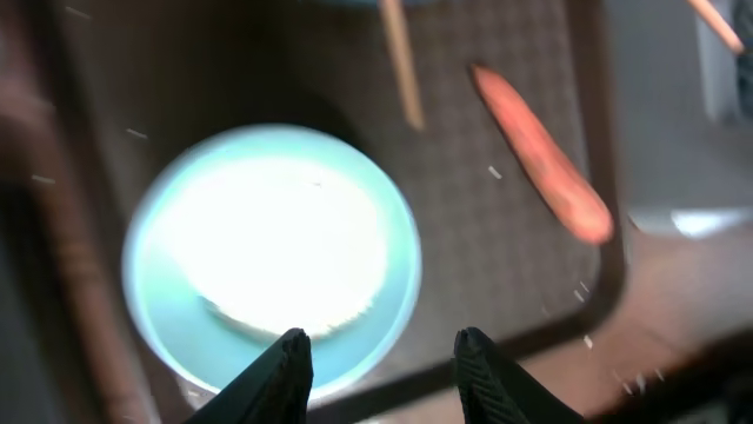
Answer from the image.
In real life, the small orange carrot at (573, 200) is about 129mm long.
Side to side, the width of the small orange carrot at (573, 200) is about 21mm.
The camera depth at the small orange carrot at (573, 200) is 223mm.
The distance separating the black tray at (197, 68) and the small orange carrot at (573, 200) is roughly 217mm.
